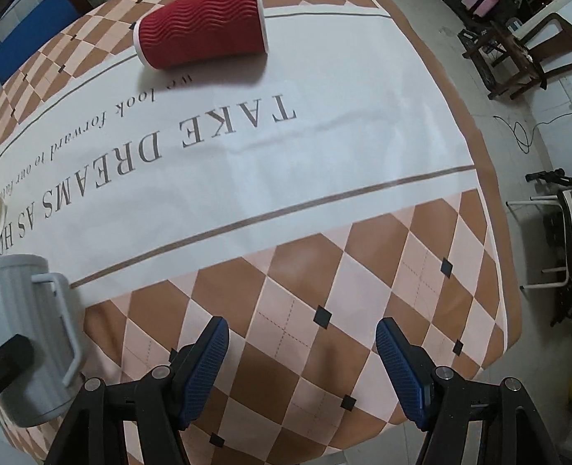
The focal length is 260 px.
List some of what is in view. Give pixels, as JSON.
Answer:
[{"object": "red ribbed paper cup", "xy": [204, 27]}]

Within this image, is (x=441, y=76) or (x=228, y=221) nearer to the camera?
(x=228, y=221)

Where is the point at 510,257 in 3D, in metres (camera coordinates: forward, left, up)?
(0.190, -0.236, -0.020)

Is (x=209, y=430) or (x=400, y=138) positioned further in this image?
(x=400, y=138)

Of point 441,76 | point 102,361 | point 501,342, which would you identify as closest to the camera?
point 102,361

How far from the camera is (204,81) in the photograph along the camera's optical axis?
0.603ft

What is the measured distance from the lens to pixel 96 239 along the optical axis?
164 mm

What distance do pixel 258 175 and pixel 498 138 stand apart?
1580mm

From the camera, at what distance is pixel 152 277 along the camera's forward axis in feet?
0.54

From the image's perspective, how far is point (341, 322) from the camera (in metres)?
0.17

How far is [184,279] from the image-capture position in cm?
16.6

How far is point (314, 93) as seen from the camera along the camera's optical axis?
0.19 meters

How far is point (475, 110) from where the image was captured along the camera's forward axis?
1.02 m

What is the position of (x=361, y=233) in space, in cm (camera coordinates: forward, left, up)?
(17.9, -5.5, 0.0)

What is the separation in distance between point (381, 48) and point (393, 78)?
45 millimetres

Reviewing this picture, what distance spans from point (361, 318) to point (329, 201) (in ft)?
0.29

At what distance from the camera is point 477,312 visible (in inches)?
7.05

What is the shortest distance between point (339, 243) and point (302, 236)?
2.7 centimetres
